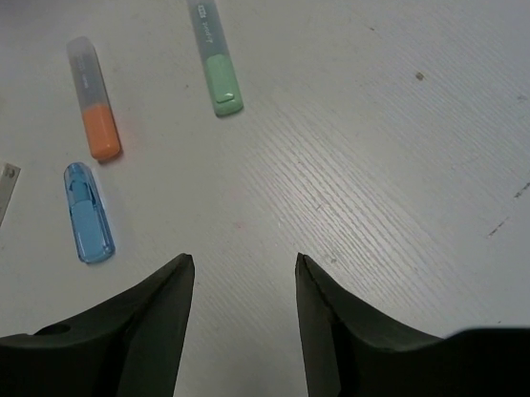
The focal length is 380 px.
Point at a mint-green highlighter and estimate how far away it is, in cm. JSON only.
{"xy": [222, 83], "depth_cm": 29.4}
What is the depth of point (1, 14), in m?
0.360
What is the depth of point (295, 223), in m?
0.280
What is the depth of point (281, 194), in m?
0.285
